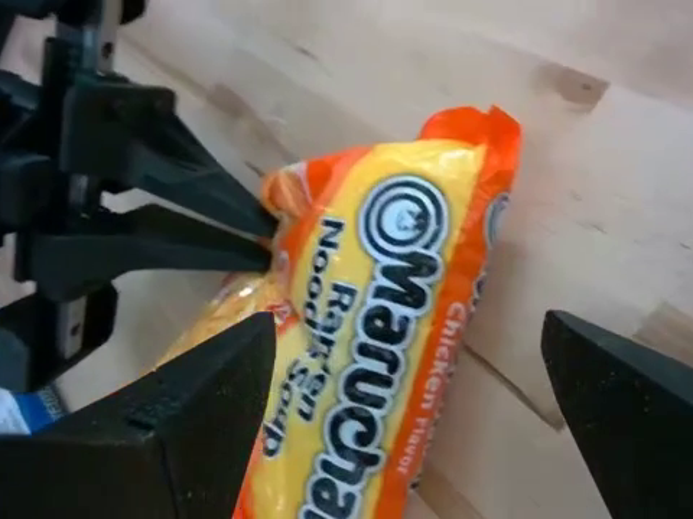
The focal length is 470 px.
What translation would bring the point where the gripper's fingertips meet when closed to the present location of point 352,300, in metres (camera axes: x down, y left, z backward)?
(-0.007, 0.016, -0.020)

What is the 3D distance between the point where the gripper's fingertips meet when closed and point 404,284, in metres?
0.02

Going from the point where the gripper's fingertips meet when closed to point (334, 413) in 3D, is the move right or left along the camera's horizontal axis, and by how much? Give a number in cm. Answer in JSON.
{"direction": "left", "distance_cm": 2.1}

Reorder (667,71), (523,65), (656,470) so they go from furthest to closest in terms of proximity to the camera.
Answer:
(523,65) > (667,71) > (656,470)

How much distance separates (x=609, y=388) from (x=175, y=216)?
167 mm

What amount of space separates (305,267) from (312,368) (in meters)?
0.03

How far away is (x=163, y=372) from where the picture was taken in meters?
0.08

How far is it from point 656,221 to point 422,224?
60 millimetres

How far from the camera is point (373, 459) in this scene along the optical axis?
0.12 m

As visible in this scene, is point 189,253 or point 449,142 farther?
point 189,253

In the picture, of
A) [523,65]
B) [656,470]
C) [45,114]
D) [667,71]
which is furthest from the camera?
[45,114]

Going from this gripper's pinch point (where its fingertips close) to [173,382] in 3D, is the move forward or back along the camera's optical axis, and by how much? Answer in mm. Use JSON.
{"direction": "back", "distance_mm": 35}

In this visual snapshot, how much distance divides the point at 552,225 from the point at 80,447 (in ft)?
0.40

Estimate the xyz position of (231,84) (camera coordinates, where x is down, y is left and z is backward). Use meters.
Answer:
(-0.085, 0.055, -0.232)

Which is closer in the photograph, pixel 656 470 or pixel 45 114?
pixel 656 470

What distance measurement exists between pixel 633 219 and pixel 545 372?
0.05 m

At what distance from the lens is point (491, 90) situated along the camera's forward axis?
149 millimetres

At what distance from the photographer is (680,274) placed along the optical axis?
110 mm

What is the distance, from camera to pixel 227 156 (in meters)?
0.23

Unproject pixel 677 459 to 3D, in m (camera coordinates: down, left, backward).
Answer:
(0.029, -0.047, -0.064)

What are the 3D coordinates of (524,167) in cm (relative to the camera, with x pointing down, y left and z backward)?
(-2.7, -5.3, -13.8)

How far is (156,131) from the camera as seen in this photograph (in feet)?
0.61

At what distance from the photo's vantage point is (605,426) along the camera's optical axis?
8.1 cm

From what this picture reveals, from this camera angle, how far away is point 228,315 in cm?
17.5

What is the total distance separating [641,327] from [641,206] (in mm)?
31

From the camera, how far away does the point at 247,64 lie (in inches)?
8.95
